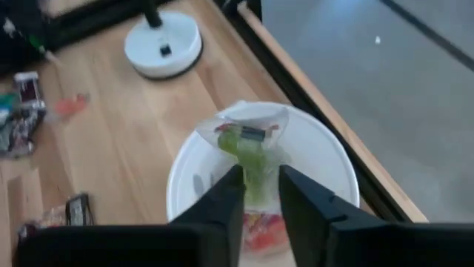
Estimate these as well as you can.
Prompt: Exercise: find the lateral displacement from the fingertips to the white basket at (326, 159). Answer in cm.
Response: About 6.2cm right.

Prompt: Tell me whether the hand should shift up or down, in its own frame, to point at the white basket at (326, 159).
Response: The gripper should go down.

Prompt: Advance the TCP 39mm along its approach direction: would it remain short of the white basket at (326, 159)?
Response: yes

